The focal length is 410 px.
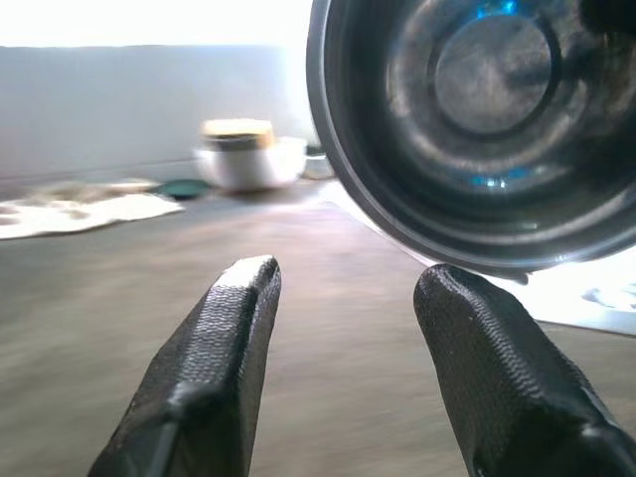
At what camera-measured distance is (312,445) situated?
14.9 cm

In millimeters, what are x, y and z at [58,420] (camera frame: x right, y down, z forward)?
(-109, 76, 166)

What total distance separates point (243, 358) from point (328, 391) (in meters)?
0.123

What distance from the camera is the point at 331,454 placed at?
0.145 m

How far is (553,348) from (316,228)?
0.305 metres

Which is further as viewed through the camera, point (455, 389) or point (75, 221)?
point (75, 221)

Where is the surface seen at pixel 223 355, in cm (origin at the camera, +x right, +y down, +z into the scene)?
(-1.5, 1.8, 6.1)

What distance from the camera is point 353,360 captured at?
193 millimetres

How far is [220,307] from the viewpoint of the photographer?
7.1 centimetres

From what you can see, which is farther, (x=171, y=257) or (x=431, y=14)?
(x=171, y=257)

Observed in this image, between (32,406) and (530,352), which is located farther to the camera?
(32,406)

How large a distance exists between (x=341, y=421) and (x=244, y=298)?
0.108m

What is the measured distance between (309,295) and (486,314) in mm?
185

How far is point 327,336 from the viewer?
211mm

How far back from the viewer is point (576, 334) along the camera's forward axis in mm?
199

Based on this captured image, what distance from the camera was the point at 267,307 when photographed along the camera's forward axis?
8.3 cm

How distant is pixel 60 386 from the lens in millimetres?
186

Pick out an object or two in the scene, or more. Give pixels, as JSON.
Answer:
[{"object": "bowl", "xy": [477, 109]}]
